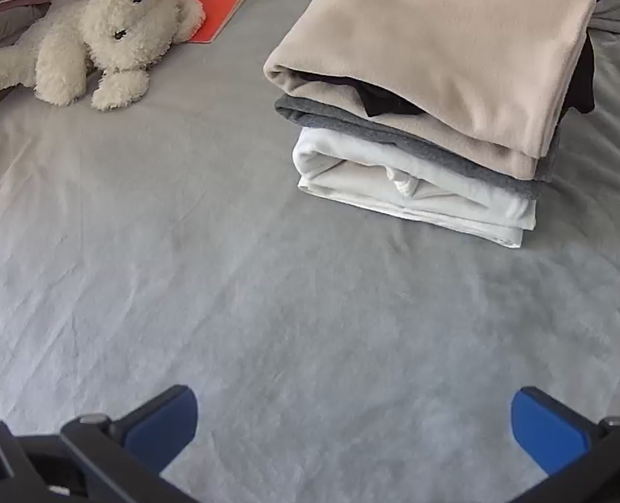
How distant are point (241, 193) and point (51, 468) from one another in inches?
13.22

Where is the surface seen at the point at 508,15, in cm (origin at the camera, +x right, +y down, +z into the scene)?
(12.1, -15.2, 26.5)

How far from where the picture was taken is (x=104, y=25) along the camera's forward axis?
1.545 feet

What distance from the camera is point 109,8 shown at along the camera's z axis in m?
0.46

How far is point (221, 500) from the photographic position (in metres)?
0.27

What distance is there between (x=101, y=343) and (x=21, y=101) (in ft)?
1.45

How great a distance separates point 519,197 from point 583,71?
9.5cm

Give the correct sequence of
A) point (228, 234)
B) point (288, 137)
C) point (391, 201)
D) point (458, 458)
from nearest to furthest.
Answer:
point (458, 458) → point (391, 201) → point (228, 234) → point (288, 137)

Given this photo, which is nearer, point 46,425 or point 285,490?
point 285,490

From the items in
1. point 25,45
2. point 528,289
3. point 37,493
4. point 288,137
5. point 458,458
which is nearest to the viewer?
point 37,493

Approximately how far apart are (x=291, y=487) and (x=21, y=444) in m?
0.22

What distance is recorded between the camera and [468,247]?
0.33 metres

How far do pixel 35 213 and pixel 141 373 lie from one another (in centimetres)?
24.0

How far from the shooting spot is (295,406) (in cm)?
29.7

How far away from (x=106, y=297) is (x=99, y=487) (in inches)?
13.07

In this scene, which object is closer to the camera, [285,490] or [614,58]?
[285,490]

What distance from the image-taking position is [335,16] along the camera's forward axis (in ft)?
0.96

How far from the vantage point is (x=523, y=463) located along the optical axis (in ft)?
0.81

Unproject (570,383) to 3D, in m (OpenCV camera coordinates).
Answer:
(0.161, 0.081, 0.265)

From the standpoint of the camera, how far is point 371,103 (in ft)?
0.96

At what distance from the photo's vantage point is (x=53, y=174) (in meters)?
0.47

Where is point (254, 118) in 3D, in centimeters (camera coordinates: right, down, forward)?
(-5.4, -12.6, 44.8)

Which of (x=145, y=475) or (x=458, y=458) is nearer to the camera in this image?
(x=145, y=475)
